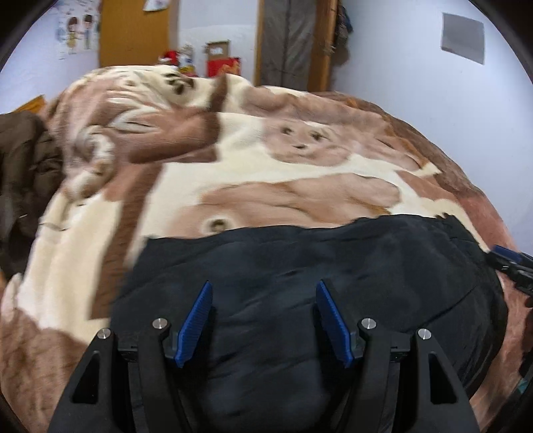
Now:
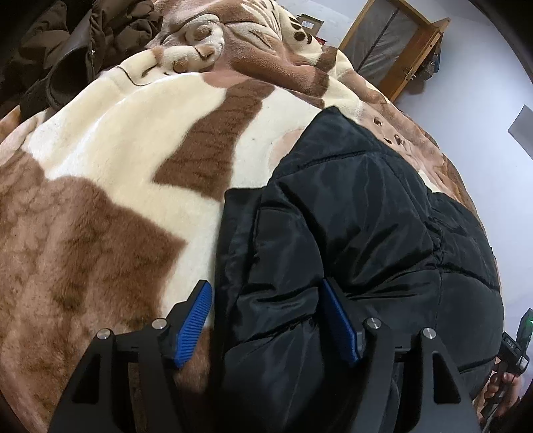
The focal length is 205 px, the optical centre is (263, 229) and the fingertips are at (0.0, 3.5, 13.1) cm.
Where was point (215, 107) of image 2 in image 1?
[115, 228]
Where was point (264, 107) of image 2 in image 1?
[151, 204]
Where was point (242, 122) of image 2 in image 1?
[132, 236]
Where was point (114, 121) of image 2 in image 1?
[57, 280]
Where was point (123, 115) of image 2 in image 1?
[60, 272]
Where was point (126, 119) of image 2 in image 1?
[62, 275]
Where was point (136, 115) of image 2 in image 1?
[67, 267]
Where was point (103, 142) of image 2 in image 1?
[57, 298]
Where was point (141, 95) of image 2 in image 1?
[64, 247]
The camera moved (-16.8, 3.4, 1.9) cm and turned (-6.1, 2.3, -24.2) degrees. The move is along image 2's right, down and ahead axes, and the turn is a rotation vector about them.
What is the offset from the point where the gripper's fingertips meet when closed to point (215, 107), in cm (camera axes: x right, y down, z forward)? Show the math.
Match in image 1: (115, 228)
Lens distortion: too large to triangulate
Estimated depth ≈ 23.7 cm
Right of the camera ≈ -6.5 cm
Down from the camera ≈ -16.4 cm
Offset = (right, down, depth) - fingertips = (-6.5, -16.4, 23.7) - (0.0, 3.5, 13.1) = (-6.5, -19.9, 10.6) cm
Between the fingers? no
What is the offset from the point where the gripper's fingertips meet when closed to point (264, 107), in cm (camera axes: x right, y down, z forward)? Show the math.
Match in image 1: (151, 204)
Lens distortion: too large to triangulate
Estimated depth ≈ 27.5 cm
Right of the camera ≈ 0.1 cm
Down from the camera ≈ -18.6 cm
Offset = (right, down, depth) - fingertips = (0.1, -18.6, 27.5) - (0.0, 3.5, 13.1) = (0.1, -22.1, 14.4) cm
Between the fingers? no
